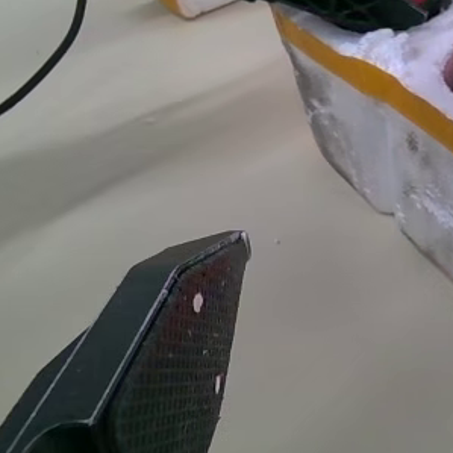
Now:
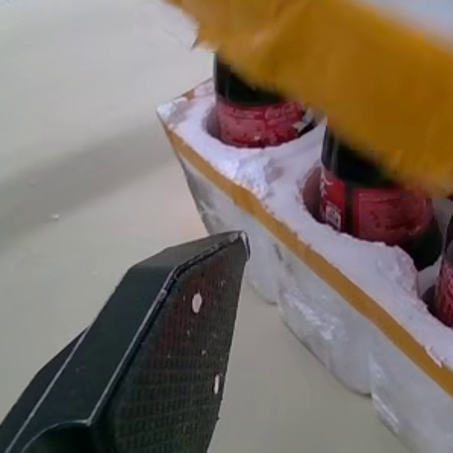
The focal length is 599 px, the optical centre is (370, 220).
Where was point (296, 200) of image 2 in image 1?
[438, 81]
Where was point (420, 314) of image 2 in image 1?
out of view
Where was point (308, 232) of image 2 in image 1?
out of view
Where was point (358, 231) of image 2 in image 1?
out of view
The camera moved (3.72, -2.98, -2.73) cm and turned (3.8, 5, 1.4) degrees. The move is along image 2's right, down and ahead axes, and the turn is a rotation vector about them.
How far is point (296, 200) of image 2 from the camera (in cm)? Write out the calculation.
In image 1: (438, 81)
Lens distortion: small
Without the rotation = (438, 81) rotated by (-3.8, -5, -1.4) degrees = (382, 122)
Parallax in x = 382 − 296 = 86 px
Pixels from centre = 382 − 370 = 12 px
Depth = (focal length × move right − pixels from centre × move ahead) / parallax = (599 × 3.72 − 12 × (-2.73)) / 86 = (2228.28 − (-32.76)) / 86 = 2261.04 / 86 = 26.3 cm
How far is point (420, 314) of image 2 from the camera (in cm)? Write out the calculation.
In image 1: out of view, so can't triangulate
Depth by eye ≈ 21.1 cm
